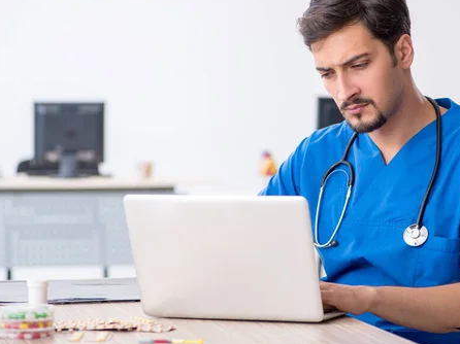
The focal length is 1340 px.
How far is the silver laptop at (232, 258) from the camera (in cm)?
236.2
